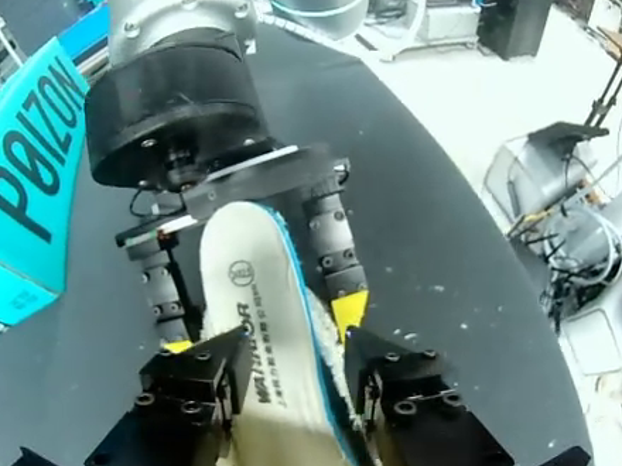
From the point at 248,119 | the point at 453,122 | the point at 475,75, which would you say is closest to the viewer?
the point at 248,119

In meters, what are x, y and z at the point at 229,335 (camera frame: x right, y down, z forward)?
(-0.031, 0.039, 0.107)

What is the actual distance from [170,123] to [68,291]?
0.856 feet

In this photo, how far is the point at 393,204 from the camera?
0.726 ft

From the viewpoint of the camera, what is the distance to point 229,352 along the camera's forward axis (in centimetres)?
9.4

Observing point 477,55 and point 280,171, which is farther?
point 477,55

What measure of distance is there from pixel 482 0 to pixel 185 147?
2.18m

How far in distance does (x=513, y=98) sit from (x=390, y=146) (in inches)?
65.47

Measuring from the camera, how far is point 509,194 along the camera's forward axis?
0.79 meters

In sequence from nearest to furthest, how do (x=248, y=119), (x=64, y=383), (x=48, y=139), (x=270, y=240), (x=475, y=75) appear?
(x=248, y=119) < (x=270, y=240) < (x=64, y=383) < (x=48, y=139) < (x=475, y=75)

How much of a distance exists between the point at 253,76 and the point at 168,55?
282 millimetres

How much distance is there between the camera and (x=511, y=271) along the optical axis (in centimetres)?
18.4

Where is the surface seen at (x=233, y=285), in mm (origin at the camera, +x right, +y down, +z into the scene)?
(-35, 25, 134)

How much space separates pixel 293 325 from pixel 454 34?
206.1 cm

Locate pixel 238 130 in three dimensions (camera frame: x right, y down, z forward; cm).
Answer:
(-2.6, -3.6, 10.0)

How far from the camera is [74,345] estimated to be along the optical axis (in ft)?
0.64

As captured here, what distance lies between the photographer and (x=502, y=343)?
6.41 inches

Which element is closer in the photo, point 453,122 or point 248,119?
point 248,119

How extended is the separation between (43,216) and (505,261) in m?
0.43

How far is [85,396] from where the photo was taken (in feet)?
0.56

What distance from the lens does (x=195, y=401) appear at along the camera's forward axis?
0.07m

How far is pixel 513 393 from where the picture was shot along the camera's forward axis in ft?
0.48

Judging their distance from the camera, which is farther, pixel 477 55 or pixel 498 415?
pixel 477 55
